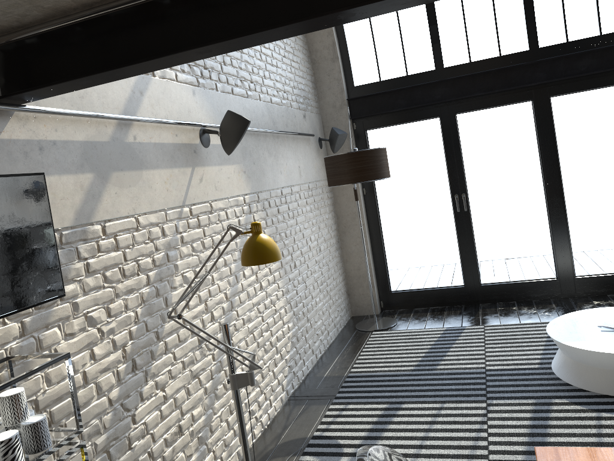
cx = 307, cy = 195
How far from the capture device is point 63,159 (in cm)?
237

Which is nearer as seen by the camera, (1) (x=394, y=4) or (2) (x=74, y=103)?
(1) (x=394, y=4)

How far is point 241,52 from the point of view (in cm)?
445

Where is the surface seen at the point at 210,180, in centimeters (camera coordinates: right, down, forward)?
(-66, -11, 362)

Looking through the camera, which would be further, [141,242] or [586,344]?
[586,344]

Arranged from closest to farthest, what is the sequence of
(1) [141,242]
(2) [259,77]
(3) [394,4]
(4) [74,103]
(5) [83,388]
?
(3) [394,4]
(5) [83,388]
(4) [74,103]
(1) [141,242]
(2) [259,77]

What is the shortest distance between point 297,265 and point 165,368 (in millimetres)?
2250

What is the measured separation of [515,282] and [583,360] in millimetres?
2353

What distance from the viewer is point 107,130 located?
2680 millimetres

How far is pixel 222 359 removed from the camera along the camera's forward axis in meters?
3.45

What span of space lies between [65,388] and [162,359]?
69 cm

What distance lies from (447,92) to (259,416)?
13.4 ft

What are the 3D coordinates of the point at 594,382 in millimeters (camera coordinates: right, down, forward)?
(1995, 1294, 3682)

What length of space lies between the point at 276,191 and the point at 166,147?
1.70 metres

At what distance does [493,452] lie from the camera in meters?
3.13

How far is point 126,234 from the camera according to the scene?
8.94ft

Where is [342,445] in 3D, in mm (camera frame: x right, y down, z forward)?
(230, 1634, 3484)

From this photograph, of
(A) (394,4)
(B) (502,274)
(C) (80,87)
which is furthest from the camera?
(B) (502,274)

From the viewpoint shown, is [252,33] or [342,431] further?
[342,431]

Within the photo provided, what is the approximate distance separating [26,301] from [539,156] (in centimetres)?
555

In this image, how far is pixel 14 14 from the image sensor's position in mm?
1799

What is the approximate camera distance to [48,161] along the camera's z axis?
2.29 meters

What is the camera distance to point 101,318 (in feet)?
8.06
